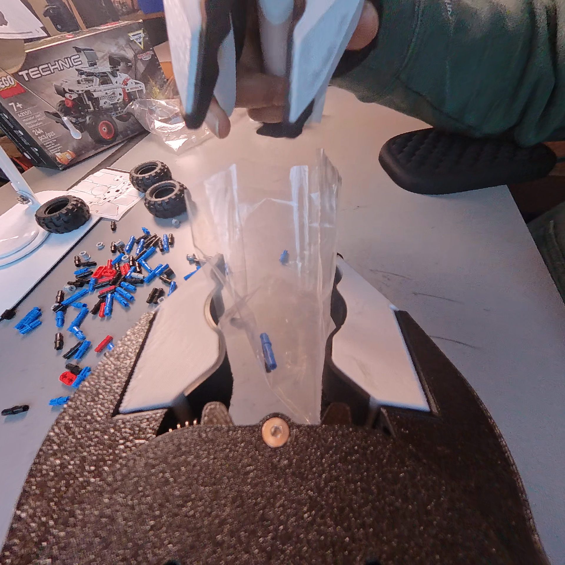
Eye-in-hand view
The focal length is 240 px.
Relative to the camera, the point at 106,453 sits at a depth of 5.2 cm.
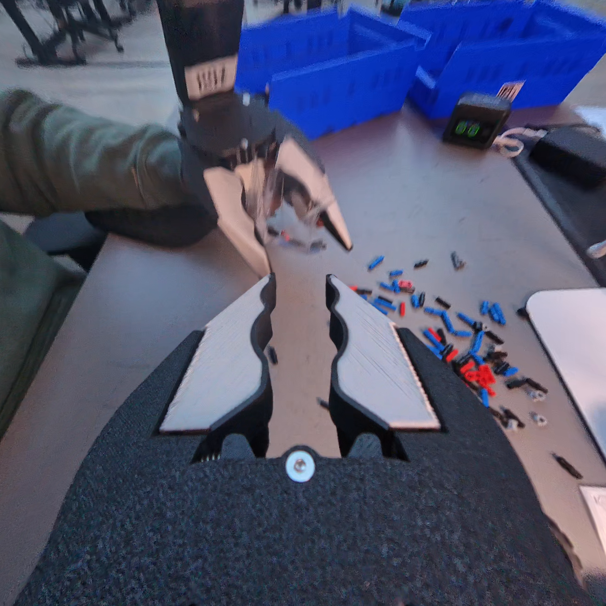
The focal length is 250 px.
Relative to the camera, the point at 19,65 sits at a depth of 242.1 cm.
